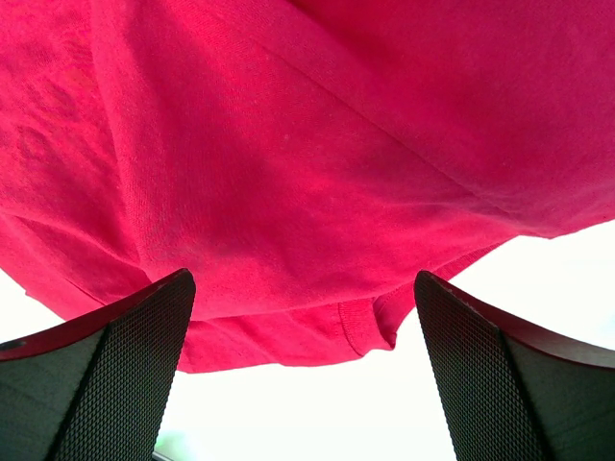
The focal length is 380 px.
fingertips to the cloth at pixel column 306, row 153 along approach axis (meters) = 0.042
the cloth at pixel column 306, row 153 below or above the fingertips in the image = above
